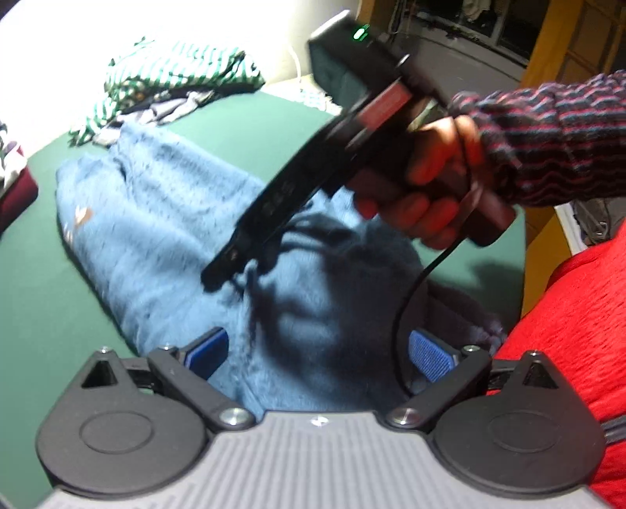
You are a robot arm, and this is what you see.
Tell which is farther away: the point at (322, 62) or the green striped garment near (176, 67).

the green striped garment near (176, 67)

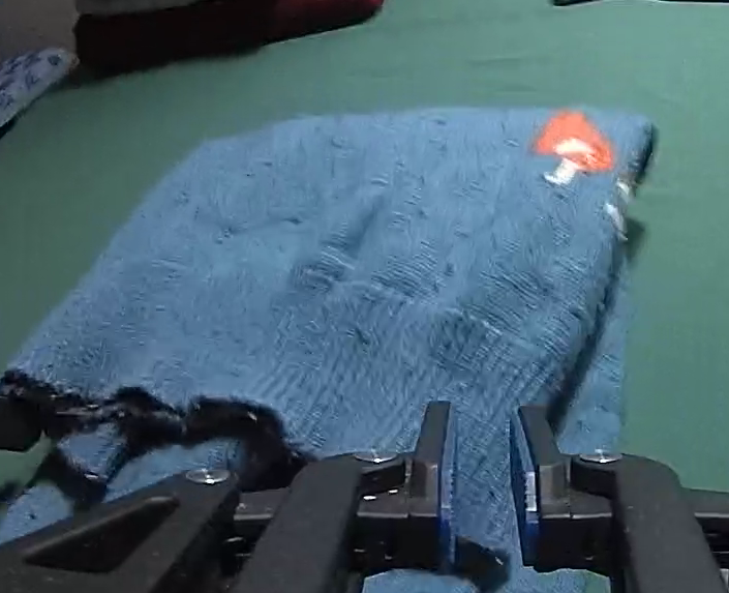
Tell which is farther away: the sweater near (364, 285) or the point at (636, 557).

the sweater near (364, 285)

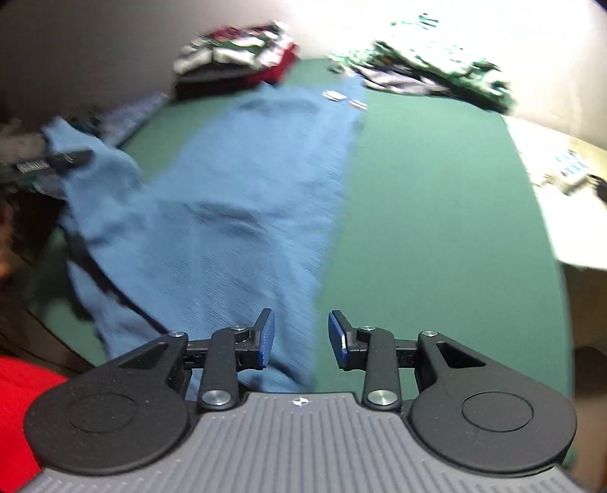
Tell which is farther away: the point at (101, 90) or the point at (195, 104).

the point at (101, 90)

